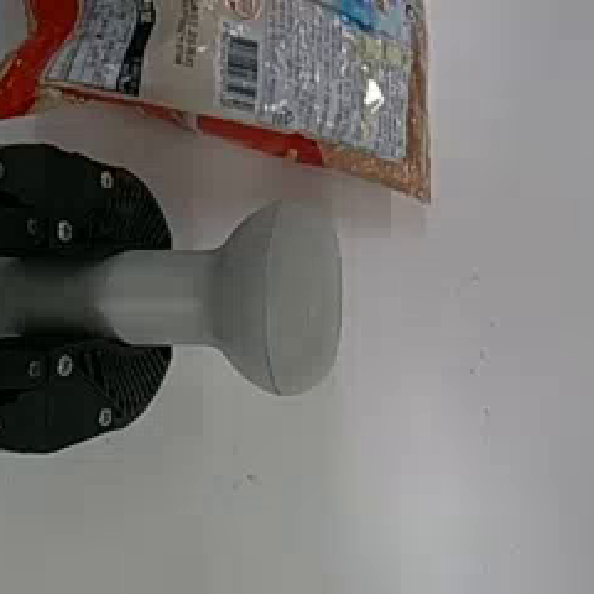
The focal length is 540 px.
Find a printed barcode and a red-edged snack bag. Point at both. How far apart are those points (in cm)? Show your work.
Printed barcode: at (238, 97), depth ≈ 23.6 cm
Red-edged snack bag: at (268, 73), depth ≈ 24.3 cm
Gap across the image ≈ 1.8 cm
Depth gap = 24.3 − 23.6 = 0.7 cm
Straight-line distance = √(gap across the image² + depth gap²) = √(1.8² + 0.7²) = 1.9 cm
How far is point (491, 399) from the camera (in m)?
0.358
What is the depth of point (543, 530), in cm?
37.3
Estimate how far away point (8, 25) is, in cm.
24.1
